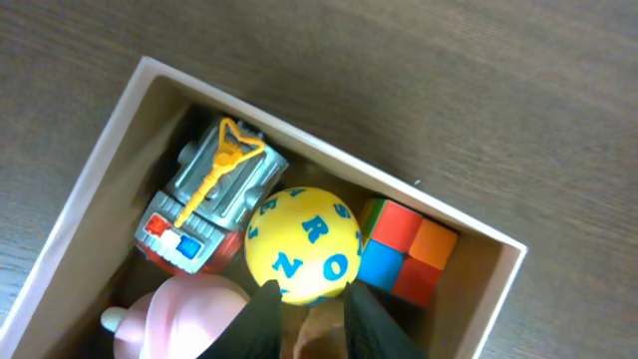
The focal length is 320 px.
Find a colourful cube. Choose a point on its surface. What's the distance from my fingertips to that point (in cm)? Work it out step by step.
Where the fingertips would meet: pixel (315, 297), depth ≈ 9.5 cm
Colourful cube: pixel (417, 278), depth ≈ 19.2 cm
Ahead = object depth − fingertip depth = 19.2 − 9.5 = 9.7 cm
Right of the fingertips ≈ 6.0 cm
Down from the fingertips ≈ 2.5 cm
Distance = √(ahead² + right² + down²) = √(9.7² + 6.0² + 2.5²) = 11.7 cm
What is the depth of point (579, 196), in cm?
25.7
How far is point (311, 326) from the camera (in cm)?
15.7
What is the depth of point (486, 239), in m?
0.164
